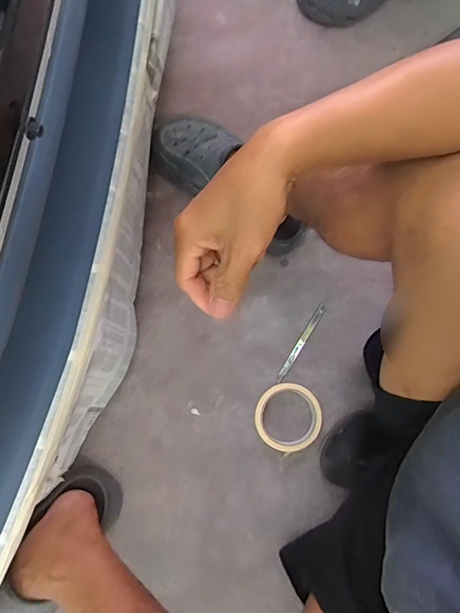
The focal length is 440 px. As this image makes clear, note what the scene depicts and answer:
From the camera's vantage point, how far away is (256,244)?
32.4 centimetres

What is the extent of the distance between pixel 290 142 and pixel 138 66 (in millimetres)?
343

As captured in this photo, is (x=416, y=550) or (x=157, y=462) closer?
(x=416, y=550)

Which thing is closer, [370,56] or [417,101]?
[417,101]

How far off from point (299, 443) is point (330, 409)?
0.074 meters

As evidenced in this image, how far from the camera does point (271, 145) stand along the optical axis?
0.986 feet

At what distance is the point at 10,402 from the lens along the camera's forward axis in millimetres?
364

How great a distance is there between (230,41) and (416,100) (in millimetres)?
595

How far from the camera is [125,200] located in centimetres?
53.0

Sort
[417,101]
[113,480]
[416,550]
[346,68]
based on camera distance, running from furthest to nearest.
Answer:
[346,68]
[113,480]
[416,550]
[417,101]

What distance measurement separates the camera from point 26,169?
305 mm

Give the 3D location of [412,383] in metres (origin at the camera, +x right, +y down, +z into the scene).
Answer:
(0.187, 0.079, 0.450)

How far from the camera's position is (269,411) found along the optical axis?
66.7 centimetres

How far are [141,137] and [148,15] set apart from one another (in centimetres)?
15.6

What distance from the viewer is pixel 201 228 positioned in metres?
0.331

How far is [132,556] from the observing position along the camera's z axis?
2.030 feet

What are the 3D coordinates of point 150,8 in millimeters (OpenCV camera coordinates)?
(-103, -386, 572)

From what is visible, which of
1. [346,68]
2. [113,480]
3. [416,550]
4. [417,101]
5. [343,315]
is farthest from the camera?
[346,68]

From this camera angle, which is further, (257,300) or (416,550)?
(257,300)

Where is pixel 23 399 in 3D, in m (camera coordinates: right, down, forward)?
(-0.179, 0.081, 0.381)

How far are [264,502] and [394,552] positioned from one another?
28.9cm

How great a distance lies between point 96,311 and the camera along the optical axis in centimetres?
50.1

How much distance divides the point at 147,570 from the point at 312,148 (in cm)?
59.8
